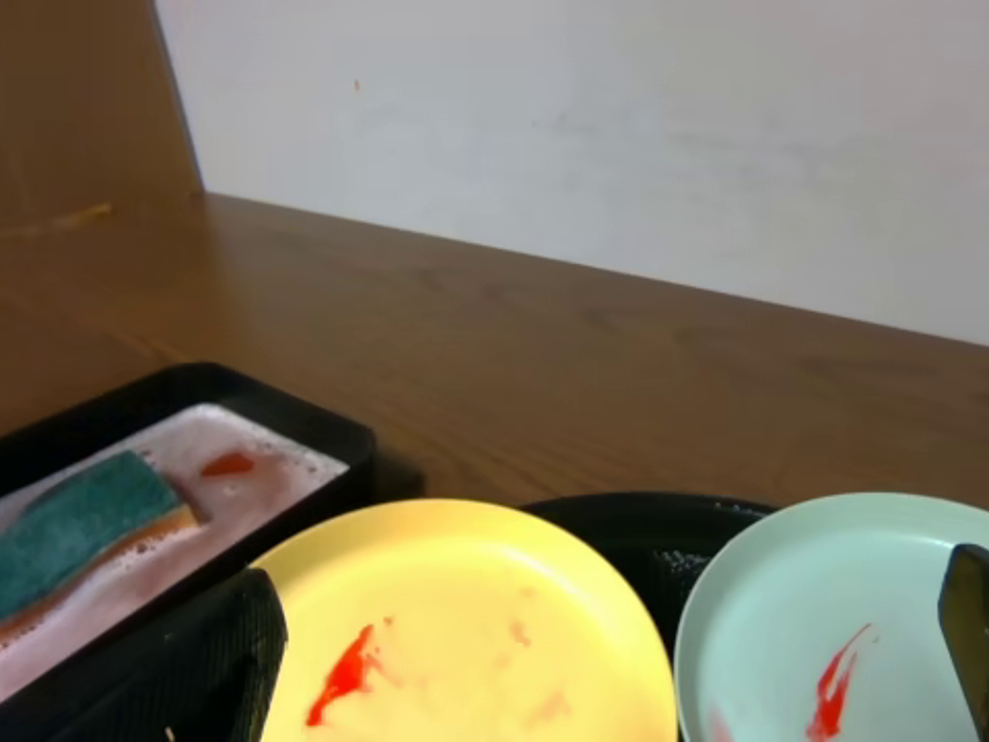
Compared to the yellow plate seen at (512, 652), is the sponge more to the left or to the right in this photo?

left

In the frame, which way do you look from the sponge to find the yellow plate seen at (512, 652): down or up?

down

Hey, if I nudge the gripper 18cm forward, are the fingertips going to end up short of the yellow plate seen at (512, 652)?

no

